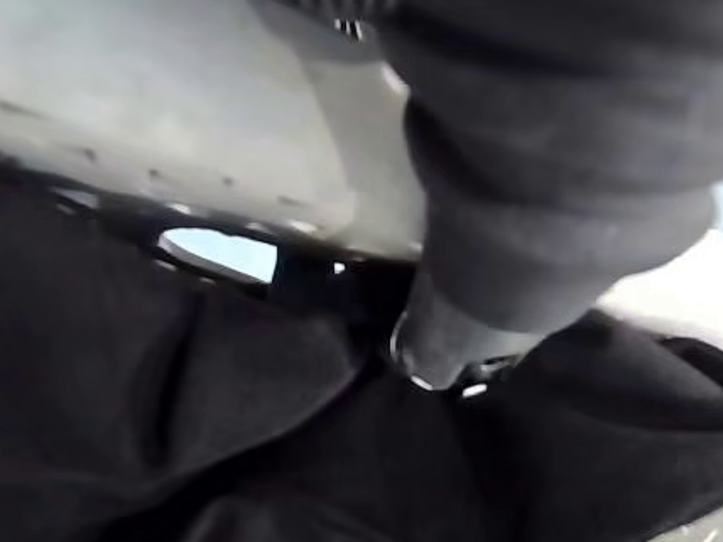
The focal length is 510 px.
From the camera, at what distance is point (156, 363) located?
0.296 ft

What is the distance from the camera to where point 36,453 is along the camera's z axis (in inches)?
3.40

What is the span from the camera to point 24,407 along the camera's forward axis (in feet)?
0.284

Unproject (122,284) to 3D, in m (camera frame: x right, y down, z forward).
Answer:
(-0.042, 0.003, 0.091)

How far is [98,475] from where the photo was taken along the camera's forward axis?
8.7 centimetres

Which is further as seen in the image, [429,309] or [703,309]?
[703,309]

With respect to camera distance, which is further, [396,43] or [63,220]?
[63,220]

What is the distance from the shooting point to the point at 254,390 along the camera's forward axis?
90mm

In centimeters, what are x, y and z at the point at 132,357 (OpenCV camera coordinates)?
(-4.0, 1.5, 8.9)

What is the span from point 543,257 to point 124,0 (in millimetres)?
63

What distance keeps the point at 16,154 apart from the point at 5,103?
1.3 centimetres

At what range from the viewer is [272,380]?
0.091 meters

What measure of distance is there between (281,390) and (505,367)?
4.2cm

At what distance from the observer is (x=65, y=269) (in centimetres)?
8.9

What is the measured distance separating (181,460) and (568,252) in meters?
0.072

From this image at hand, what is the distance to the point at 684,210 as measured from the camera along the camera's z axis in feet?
0.207
